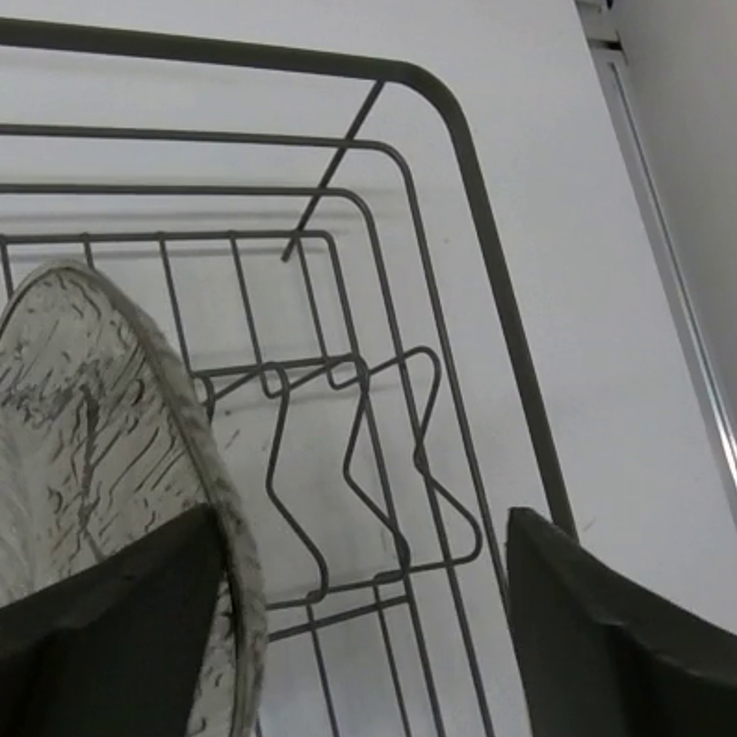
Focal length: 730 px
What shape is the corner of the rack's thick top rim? The corner of the thick top rim is rounded.
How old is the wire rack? I can't tell the rack's age from this photo.
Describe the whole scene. A dark grey wire rack sits on a white surface, seen from above at an angle. A shiny, clear or silvery item with a curved rim and a streaky pattern is at the left, partly out of view. Two dark, blurry gripper fingers reach in from the bottom corners, one on either side.
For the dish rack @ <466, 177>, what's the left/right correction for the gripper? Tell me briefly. About 1.3 inches right.
